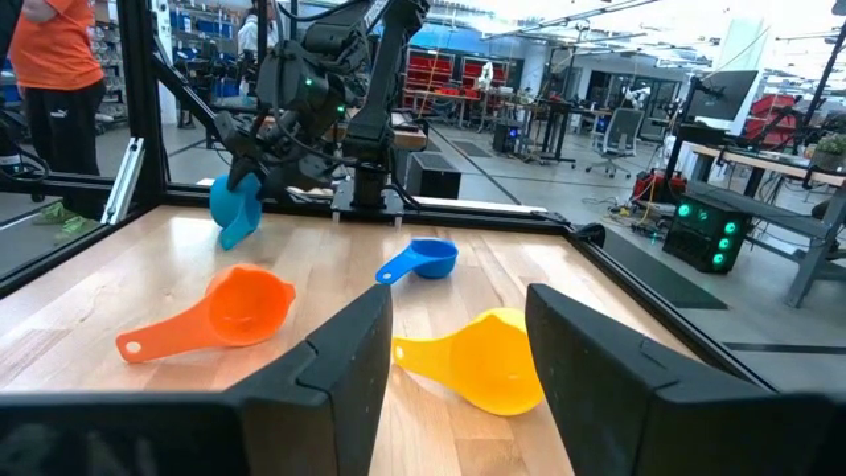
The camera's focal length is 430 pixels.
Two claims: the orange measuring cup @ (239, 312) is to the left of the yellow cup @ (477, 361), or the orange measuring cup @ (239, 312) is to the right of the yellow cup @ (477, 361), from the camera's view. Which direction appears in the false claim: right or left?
right
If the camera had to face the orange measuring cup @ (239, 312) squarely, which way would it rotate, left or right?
left
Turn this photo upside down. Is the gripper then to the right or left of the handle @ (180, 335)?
left
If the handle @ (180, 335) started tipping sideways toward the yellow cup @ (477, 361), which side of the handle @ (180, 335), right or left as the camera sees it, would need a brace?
right
